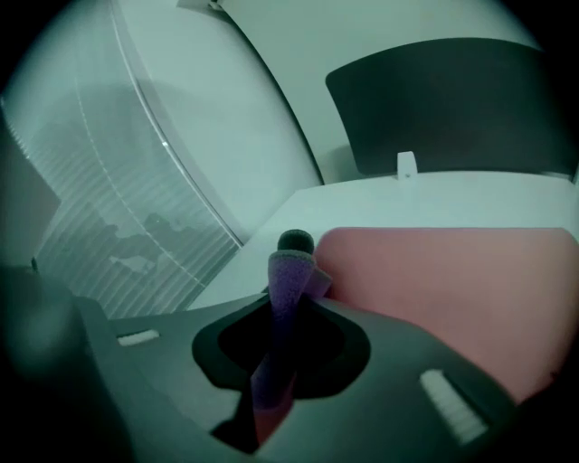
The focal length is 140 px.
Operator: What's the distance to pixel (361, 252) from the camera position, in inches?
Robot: 6.9 inches.
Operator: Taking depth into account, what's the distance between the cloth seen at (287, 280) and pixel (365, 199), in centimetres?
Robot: 25.5 centimetres.
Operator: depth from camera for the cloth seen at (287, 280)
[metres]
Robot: 0.085 metres.
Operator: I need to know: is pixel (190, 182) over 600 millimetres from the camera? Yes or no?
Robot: No.
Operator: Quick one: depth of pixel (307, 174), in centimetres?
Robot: 56.8 centimetres.
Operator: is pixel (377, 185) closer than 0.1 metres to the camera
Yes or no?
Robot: No.
